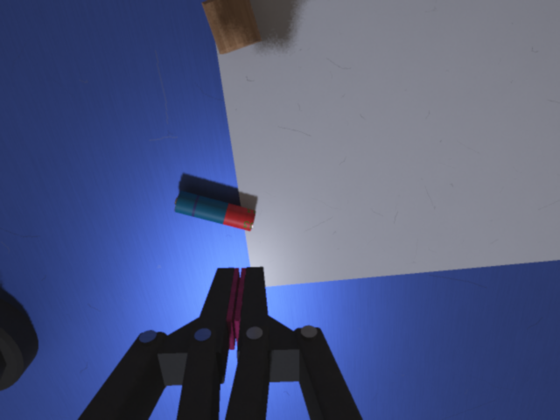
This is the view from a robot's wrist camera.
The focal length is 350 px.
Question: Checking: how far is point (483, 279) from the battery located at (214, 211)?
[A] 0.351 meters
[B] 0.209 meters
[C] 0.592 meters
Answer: B

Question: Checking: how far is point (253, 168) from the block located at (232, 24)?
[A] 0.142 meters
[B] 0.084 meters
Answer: B

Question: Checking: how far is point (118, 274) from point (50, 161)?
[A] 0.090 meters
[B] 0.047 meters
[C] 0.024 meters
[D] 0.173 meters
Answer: A

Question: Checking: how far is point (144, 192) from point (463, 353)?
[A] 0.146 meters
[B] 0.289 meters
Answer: B

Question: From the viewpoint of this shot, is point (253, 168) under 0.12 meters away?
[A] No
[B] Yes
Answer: A

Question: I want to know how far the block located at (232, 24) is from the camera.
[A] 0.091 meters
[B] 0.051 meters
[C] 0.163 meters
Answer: C

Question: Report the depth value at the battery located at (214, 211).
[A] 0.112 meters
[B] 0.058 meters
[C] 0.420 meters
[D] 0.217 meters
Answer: D

